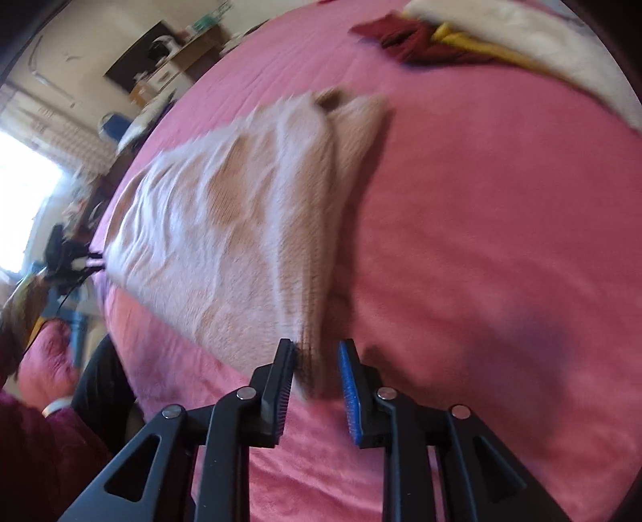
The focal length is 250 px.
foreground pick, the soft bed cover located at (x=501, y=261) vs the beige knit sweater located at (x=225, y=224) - the soft bed cover
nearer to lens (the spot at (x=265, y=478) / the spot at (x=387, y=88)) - the spot at (x=265, y=478)
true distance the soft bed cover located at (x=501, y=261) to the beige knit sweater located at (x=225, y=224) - 18.0 centimeters
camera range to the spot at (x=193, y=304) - 16.8 centimeters
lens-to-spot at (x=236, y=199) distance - 16.8 centimeters
